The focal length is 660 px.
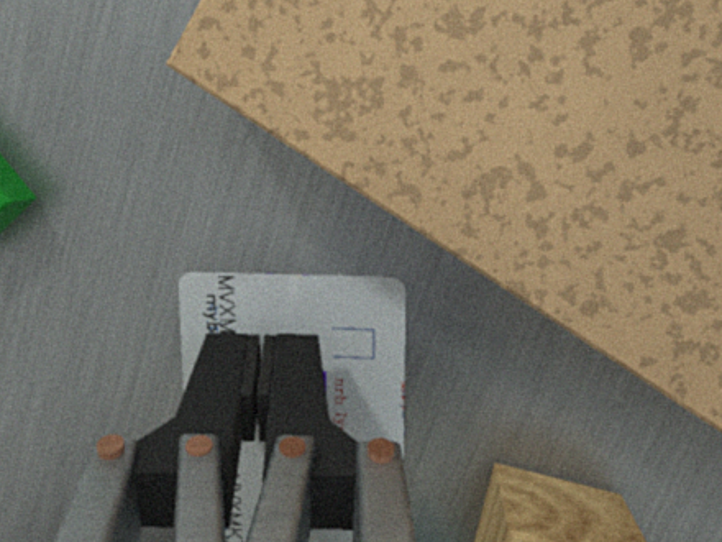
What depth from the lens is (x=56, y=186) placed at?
0.156 metres

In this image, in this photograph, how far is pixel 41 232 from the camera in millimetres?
159

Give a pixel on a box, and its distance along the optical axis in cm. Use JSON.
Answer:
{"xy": [566, 101], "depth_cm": 11.1}

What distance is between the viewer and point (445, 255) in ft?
0.493

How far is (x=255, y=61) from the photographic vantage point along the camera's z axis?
115 mm

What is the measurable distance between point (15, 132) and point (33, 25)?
0.084 feet

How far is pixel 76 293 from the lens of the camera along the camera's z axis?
0.529ft

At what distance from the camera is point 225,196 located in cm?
15.3

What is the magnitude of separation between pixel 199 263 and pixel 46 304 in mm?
42

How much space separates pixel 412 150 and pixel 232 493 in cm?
6.9

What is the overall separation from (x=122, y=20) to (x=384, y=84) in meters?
0.072

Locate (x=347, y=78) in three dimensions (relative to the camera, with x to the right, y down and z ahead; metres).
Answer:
(-0.002, -0.033, 0.114)

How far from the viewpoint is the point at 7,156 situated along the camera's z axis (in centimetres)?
15.6

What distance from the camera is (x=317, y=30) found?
0.113m

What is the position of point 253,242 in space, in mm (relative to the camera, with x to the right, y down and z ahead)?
(-25, -7, 154)
